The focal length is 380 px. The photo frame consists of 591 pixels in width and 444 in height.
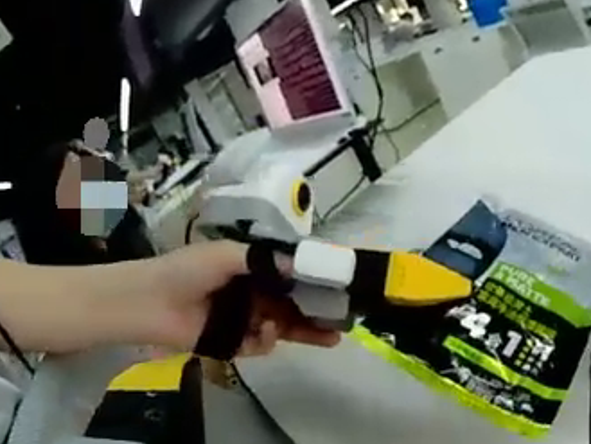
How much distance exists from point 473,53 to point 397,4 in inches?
131.48

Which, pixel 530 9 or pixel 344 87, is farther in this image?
pixel 530 9

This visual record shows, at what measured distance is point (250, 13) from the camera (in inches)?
179.87

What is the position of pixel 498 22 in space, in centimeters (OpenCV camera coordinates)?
(140.9, -146.7, 220.1)

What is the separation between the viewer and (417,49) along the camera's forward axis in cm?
292.3

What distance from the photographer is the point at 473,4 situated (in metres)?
2.314

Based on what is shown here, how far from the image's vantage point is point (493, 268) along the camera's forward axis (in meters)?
0.204

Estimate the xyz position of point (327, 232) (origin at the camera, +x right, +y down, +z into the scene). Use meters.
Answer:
(0.054, 0.018, 0.643)

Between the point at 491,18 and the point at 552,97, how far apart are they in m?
2.274

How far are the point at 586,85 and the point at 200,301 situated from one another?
78.5 centimetres

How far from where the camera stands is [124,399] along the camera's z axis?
0.287 feet

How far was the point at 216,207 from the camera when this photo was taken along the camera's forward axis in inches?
10.11

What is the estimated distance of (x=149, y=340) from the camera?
0.243m

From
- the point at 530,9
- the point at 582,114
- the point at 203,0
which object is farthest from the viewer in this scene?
the point at 530,9

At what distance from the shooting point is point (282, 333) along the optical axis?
25.6 centimetres

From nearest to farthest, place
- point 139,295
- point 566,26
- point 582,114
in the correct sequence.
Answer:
point 139,295
point 582,114
point 566,26

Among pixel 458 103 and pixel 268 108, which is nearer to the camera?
pixel 268 108

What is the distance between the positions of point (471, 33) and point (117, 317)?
2.958 meters

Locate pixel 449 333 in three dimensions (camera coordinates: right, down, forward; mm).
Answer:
(80, 62, 187)

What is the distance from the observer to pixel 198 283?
23.7cm

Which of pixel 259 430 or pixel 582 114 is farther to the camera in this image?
pixel 582 114

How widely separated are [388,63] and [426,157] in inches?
127.50

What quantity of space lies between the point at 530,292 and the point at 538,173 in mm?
325
